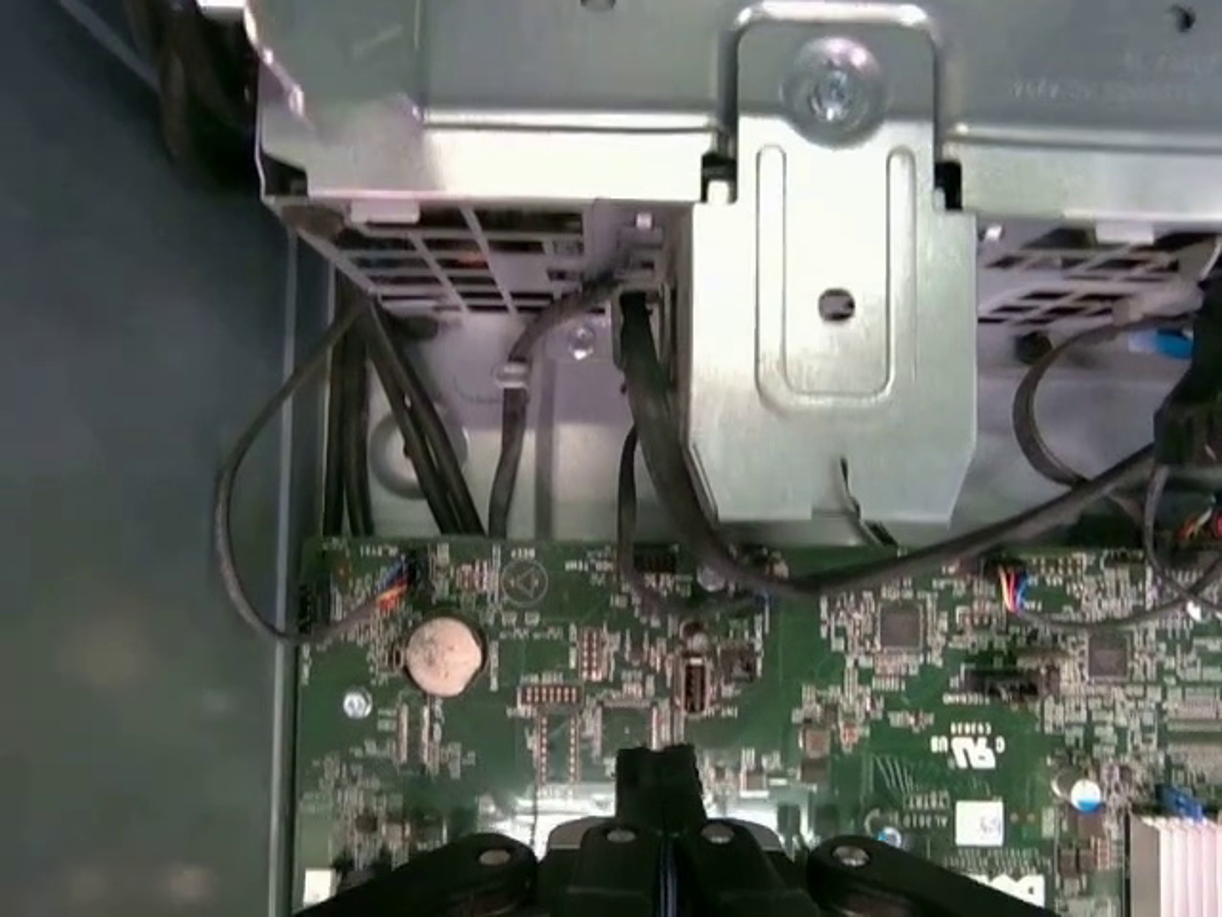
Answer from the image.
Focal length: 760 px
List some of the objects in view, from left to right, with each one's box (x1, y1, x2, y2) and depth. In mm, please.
1. silver metal chassis: [200, 0, 1222, 522]; 126 mm
2. green circuit board: [294, 539, 1222, 917]; 203 mm
3. silver screw: [342, 688, 372, 720]; 200 mm
4. black cable: [361, 298, 485, 535]; 211 mm
5. black cable: [489, 273, 621, 539]; 220 mm
6. silver screw: [569, 323, 596, 361]; 217 mm
7. black cable: [621, 302, 1151, 600]; 134 mm
8. silver metal bracket: [680, 2, 976, 522]; 126 mm
9. silver screw: [810, 65, 861, 124]; 127 mm
10. silver screw: [832, 846, 869, 867]; 100 mm
11. black cable: [1012, 317, 1190, 523]; 195 mm
12. black cable: [1142, 464, 1222, 617]; 198 mm
13. black connector: [1153, 279, 1222, 468]; 156 mm

